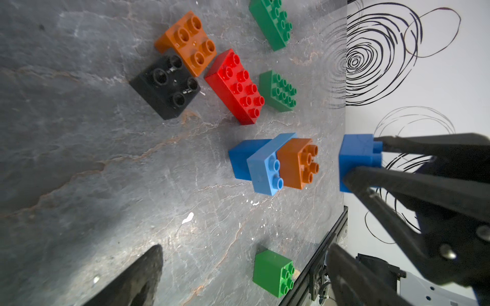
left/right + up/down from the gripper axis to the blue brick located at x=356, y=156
Shift 3.0 inches to the right and 1.4 inches up.
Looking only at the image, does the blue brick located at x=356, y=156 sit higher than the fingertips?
Yes.
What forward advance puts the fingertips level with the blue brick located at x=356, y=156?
Around 1.6 inches to go.
